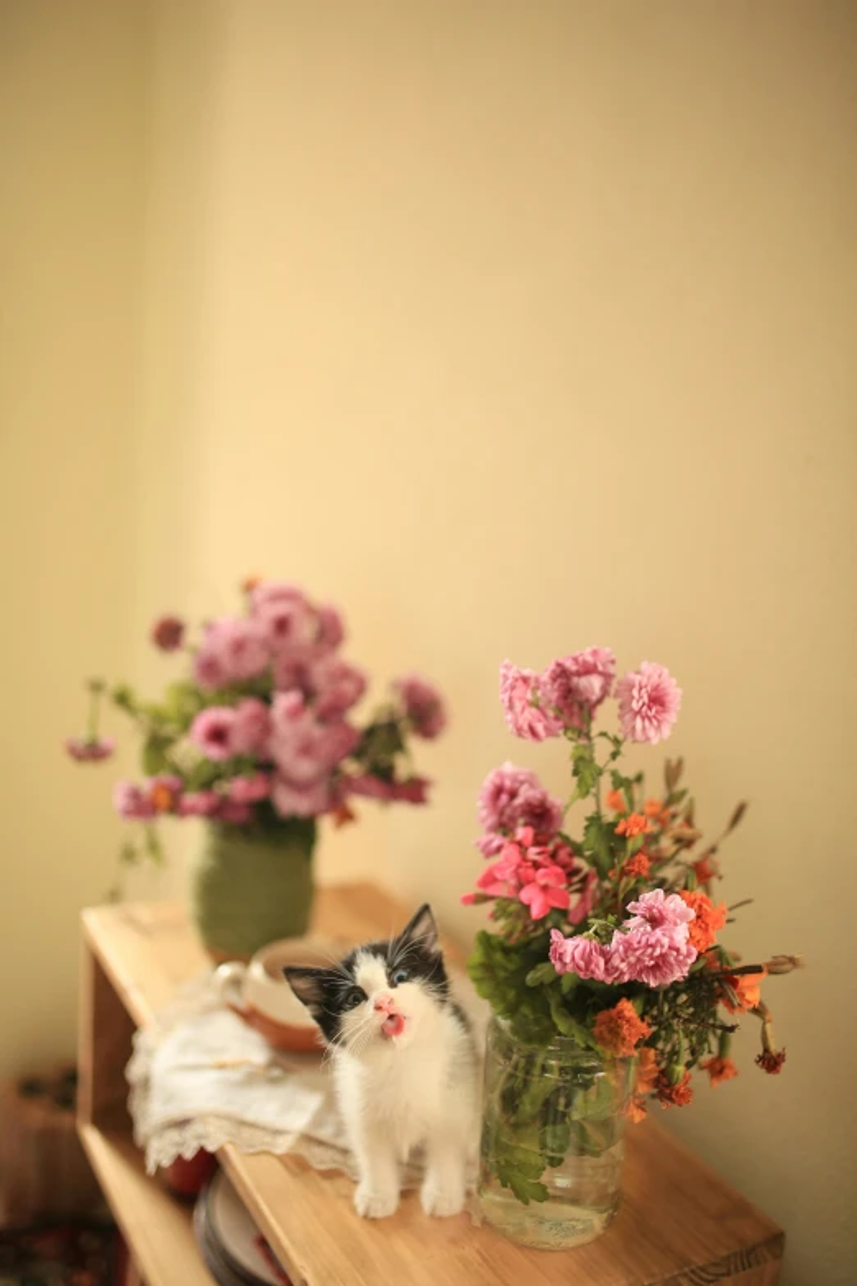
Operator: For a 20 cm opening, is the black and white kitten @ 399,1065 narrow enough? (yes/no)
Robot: yes
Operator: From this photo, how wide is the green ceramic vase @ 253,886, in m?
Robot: 0.118 m
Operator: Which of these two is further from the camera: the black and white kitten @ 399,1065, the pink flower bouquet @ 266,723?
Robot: the pink flower bouquet
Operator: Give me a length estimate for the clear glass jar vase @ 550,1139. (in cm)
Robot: 14.1 cm
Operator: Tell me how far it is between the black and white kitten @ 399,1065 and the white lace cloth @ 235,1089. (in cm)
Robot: 20.9 cm
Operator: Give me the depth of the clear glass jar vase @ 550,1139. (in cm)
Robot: 115.6 cm
